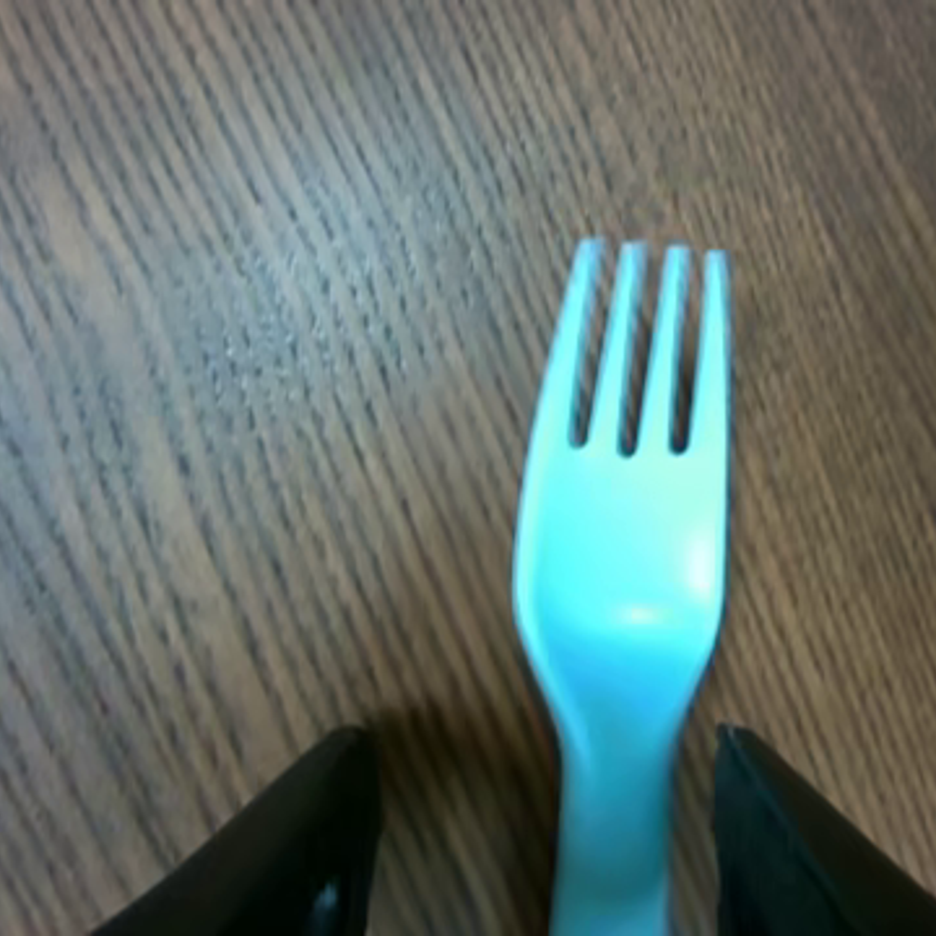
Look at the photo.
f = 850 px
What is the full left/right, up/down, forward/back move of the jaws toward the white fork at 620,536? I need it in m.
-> 0.010m to the right / 0.018m up / 0.021m forward
